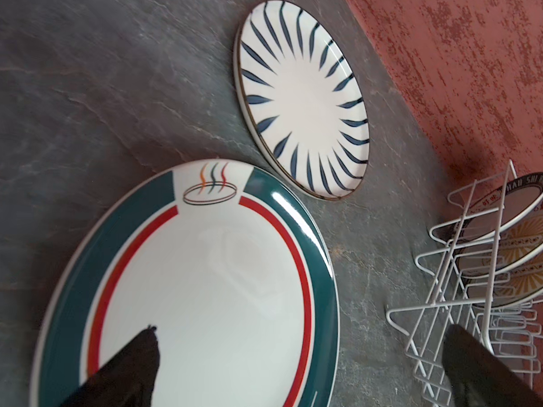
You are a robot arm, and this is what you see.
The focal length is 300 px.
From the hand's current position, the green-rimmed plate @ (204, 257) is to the left.
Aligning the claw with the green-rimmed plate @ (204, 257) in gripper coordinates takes 2.4 in to the left and 1.8 in down.
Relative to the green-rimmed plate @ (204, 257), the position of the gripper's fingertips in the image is lower.
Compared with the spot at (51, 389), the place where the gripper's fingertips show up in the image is higher.
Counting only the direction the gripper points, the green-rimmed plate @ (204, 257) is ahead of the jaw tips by 3.5 in.
